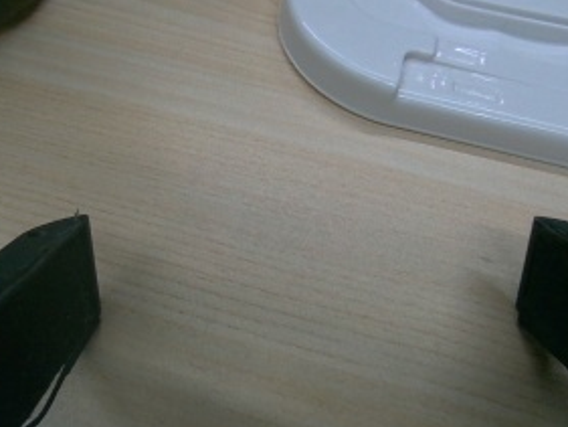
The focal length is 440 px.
**Question:** Identify the one closer to the camera: point (197, 361) or point (403, 164).
**Answer:** Point (197, 361) is closer.

**Question:** Estimate the distance between the camera and point (530, 215). A rough figure will do.
**Answer:** It's about 4 inches away.

**Question:** Find the depth of point (150, 262). A rough figure will do.
**Answer:** The camera is 4 inches from point (150, 262).

**Question:** What distance separates point (120, 403) from the camera? A rough figure will do.
**Answer:** Maybe 3 inches.

**Question:** How far away does point (281, 27) sit from the point where this was shot? A rough figure will do.
**Answer:** 5 inches from the camera.

**Question:** What's the camera depth reading for point (393, 264)? A rough figure will do.
**Answer:** That's 4 inches.

**Question:** what is distance between point (197, 361) and point (281, 27)
A rough figure will do.
**Answer:** Estimated: 4 inches.

